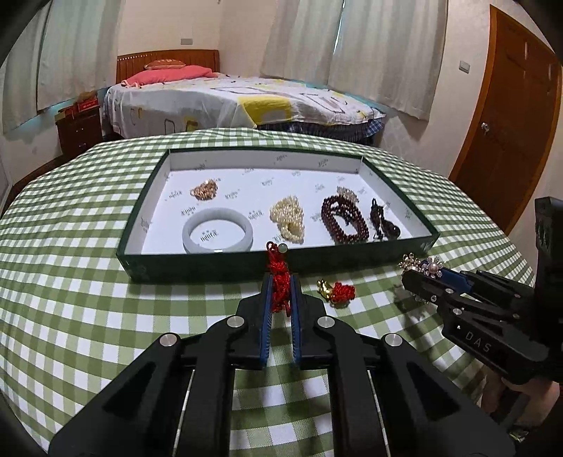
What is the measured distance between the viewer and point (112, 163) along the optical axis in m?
0.299

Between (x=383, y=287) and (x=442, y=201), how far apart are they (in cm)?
33.8

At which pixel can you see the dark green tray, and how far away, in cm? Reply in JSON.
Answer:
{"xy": [197, 269], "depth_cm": 15.2}

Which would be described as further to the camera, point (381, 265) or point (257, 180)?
point (257, 180)

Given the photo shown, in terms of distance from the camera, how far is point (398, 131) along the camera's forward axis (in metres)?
1.436

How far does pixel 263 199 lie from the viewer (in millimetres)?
266

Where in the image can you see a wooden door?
[506,116]

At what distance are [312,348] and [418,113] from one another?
174.9 centimetres

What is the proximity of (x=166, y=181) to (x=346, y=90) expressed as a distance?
1752 millimetres

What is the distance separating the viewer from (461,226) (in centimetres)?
31.3

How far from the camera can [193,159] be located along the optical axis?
0.963ft

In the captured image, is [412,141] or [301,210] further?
[412,141]

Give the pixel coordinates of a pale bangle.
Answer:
(218, 230)

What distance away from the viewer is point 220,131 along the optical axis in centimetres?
47.1

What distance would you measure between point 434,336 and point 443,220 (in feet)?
0.822

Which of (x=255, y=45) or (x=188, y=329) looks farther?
(x=255, y=45)

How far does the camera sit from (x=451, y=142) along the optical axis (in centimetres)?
118.4

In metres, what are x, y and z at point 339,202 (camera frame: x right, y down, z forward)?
(0.071, -0.030, 0.260)

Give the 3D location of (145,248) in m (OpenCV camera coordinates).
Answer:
(-0.130, 0.020, 0.177)

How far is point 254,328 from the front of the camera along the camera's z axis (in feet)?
0.253

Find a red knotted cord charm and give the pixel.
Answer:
(279,277)
